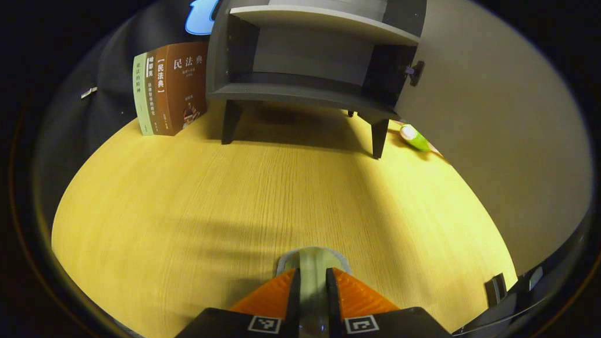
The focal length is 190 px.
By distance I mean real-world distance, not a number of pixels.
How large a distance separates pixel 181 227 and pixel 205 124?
0.329 m

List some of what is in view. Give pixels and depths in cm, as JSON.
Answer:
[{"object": "wooden table", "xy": [204, 204], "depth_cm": 24.0}, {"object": "cabinet", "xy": [302, 91], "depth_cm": 32.2}]

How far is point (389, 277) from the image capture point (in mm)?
179

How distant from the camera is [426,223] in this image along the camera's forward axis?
259 millimetres

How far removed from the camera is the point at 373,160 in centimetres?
38.8

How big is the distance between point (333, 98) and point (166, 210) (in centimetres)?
34.7

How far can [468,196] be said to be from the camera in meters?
0.342

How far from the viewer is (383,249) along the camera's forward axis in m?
0.215

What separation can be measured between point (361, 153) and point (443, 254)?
0.958 ft

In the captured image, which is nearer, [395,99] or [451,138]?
[451,138]

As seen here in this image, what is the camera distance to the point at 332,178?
320 mm

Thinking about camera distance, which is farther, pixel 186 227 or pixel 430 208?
pixel 430 208

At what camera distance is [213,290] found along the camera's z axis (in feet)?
0.482

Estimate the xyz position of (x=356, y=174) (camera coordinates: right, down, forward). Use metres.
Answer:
(0.106, 0.012, 0.339)

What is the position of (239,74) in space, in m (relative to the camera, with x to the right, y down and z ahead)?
(-0.148, -0.261, 0.381)

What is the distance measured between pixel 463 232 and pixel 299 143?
0.414 m

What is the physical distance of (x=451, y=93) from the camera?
0.555ft

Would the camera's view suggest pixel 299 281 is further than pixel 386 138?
No
